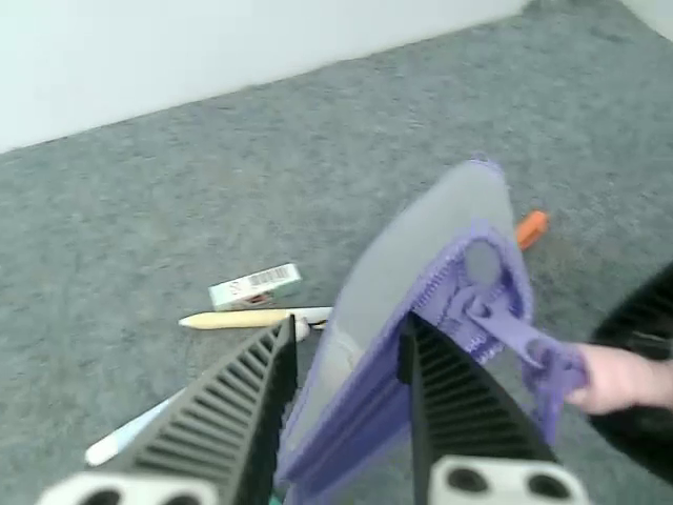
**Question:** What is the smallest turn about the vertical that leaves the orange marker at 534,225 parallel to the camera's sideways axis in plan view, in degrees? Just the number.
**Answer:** 44

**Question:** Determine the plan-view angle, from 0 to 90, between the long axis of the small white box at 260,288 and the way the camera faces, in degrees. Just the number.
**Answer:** 64

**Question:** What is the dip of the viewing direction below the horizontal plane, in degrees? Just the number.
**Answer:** 53

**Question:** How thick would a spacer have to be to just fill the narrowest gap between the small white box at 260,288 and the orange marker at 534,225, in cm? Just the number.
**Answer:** 16.8

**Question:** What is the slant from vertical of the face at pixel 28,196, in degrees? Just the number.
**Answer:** 90

